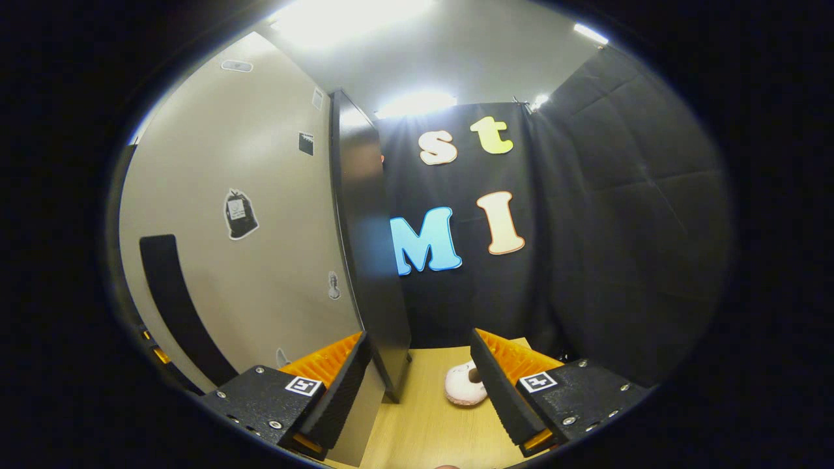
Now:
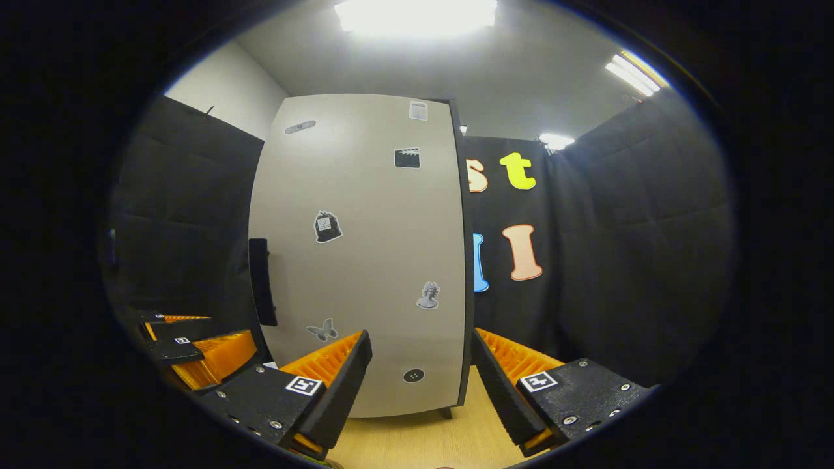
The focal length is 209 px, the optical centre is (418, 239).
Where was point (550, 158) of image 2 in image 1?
[530, 117]
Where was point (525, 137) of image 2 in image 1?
[498, 99]
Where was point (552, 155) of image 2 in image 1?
[532, 114]
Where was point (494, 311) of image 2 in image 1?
[473, 290]
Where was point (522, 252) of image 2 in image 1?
[500, 222]
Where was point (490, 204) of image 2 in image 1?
[460, 174]
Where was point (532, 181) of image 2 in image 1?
[508, 144]
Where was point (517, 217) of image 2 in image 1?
[493, 185]
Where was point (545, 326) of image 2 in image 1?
[536, 305]
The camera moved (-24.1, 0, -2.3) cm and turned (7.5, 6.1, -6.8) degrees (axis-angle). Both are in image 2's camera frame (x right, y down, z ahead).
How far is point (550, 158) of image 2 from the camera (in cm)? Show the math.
Same point in image 1: (530, 117)
Lens distortion: too large to triangulate
Depth by eye ≈ 110.8 cm
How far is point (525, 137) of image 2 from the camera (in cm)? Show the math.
Same point in image 1: (498, 99)
Lens distortion: too large to triangulate
Depth by eye ≈ 124.7 cm
